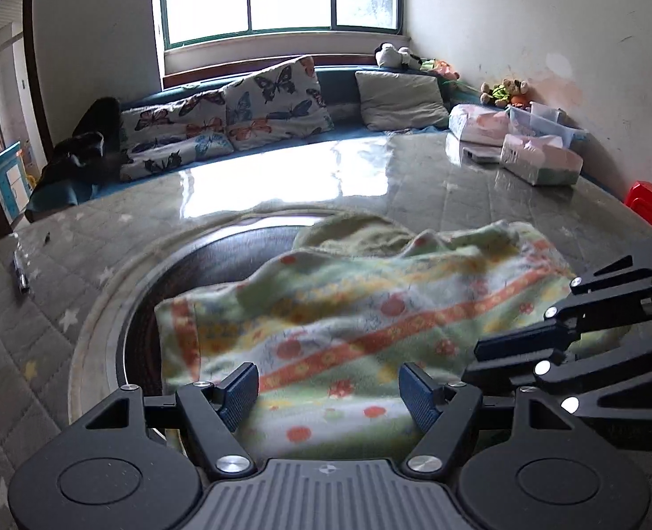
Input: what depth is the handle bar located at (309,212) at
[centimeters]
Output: Not in frame.
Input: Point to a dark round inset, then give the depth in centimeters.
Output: (221,262), 27.7 cm
